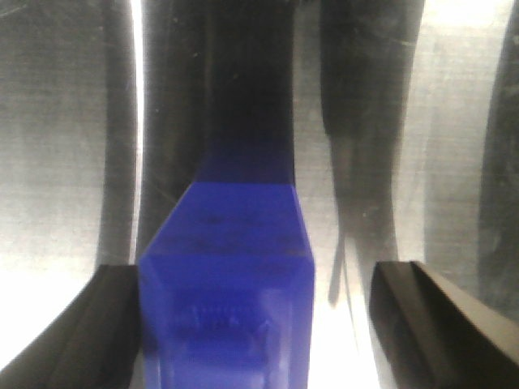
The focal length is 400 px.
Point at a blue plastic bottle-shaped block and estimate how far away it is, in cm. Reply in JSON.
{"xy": [225, 269], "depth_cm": 9.6}
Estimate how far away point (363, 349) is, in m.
0.179
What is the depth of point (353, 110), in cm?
15.3
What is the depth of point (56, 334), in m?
0.080
